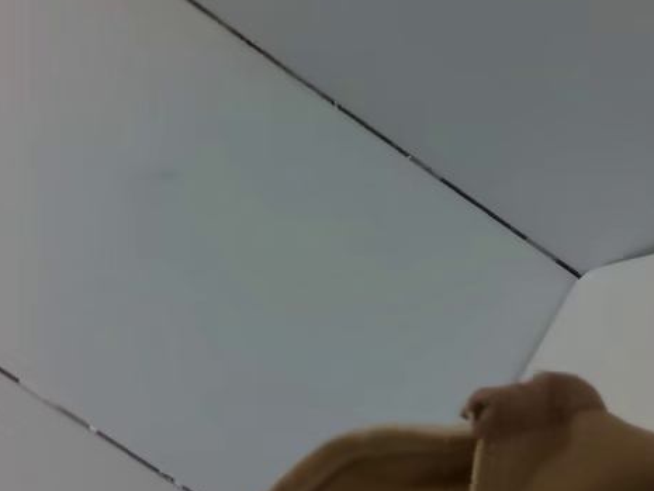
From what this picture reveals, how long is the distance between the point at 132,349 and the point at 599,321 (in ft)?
1.42

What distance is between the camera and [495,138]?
77.9 cm

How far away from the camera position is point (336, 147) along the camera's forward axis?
864mm

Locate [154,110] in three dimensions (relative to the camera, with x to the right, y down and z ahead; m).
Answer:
(-0.169, -0.132, 0.828)

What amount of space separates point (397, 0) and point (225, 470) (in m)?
0.45

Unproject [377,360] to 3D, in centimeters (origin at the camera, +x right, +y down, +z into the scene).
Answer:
(5.0, 11.4, 84.3)

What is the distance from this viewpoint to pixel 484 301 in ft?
2.87

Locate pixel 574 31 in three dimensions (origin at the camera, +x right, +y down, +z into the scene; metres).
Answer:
(0.179, -0.155, 0.621)

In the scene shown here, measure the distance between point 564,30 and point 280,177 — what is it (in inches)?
12.78

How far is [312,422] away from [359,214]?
21.1 centimetres

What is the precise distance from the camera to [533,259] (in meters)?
0.89

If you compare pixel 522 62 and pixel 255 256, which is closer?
pixel 522 62

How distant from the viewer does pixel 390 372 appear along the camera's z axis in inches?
33.22

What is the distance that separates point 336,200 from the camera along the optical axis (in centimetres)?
85.7

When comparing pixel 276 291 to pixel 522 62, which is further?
pixel 276 291

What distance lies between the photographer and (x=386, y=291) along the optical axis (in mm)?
854

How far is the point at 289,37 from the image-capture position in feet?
2.69

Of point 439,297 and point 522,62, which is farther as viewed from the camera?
point 439,297

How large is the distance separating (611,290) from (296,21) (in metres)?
0.39

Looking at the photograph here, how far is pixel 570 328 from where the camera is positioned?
0.84 metres

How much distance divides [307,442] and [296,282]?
0.506 feet
